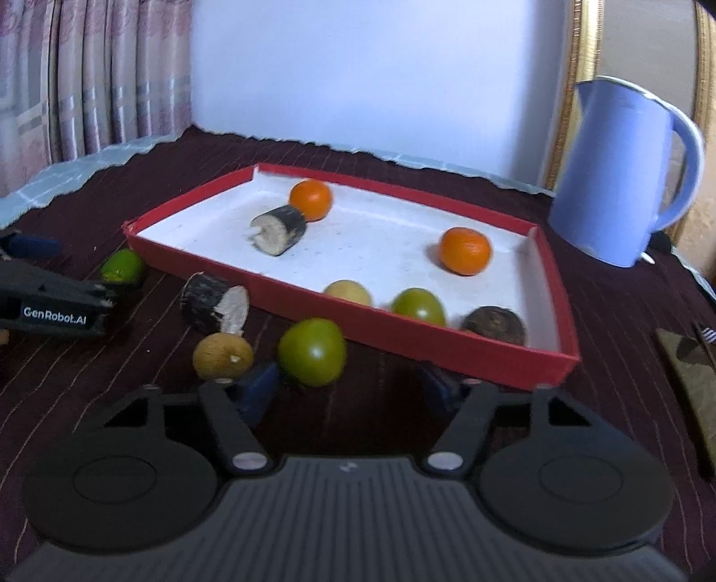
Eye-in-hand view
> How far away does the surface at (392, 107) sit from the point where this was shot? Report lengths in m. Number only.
0.805
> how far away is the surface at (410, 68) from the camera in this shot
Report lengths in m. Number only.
0.729
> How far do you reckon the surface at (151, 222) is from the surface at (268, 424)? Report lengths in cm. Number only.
20.6
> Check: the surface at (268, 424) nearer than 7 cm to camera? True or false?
false
